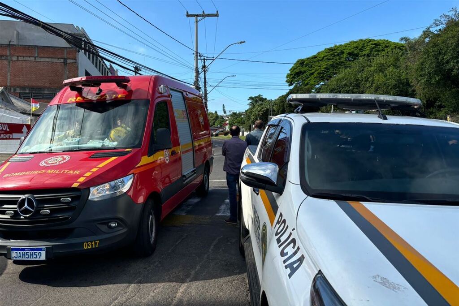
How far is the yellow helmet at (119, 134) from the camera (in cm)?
445.7
